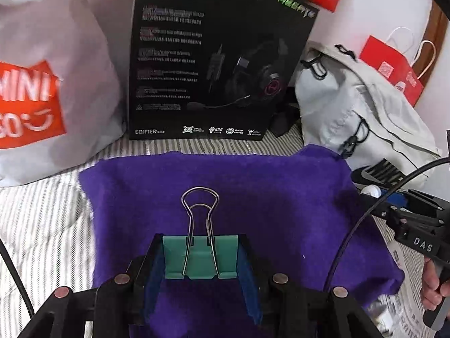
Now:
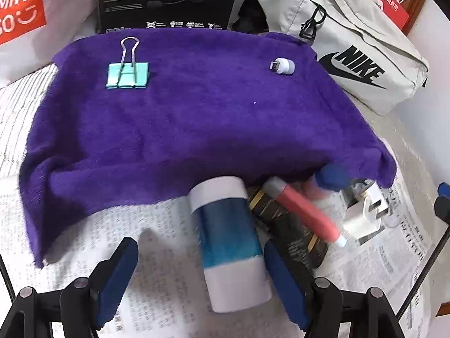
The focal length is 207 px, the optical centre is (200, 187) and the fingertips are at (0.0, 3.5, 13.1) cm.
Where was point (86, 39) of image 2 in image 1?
[121, 160]
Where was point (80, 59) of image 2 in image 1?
[120, 195]
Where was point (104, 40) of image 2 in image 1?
[145, 167]
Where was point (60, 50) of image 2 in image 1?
[87, 166]
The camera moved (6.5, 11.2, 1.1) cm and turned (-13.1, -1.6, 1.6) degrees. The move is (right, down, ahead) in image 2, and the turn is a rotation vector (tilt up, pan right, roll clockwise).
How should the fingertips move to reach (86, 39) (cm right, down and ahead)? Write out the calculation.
Same point in image 1: (121, 160)
Lens distortion: too large to triangulate
Depth ≈ 17.5 cm
Right of the camera ≈ -13.9 cm
Down from the camera ≈ -18.0 cm
Offset = (right, down, depth) - fingertips = (-13.9, -18.0, 17.5) - (0.0, 3.5, 13.1) = (-13.9, -21.5, 4.4) cm
Would the fingertips close on that exact spot? no
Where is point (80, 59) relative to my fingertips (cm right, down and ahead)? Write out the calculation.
Same point in image 1: (120, 195)
Lens distortion: too large to triangulate
Depth ≈ 17.0 cm
Right of the camera ≈ -13.4 cm
Down from the camera ≈ -14.3 cm
Offset = (right, down, depth) - fingertips = (-13.4, -14.3, 17.0) - (0.0, 3.5, 13.1) = (-13.4, -17.8, 3.9) cm
Would the fingertips close on that exact spot? no
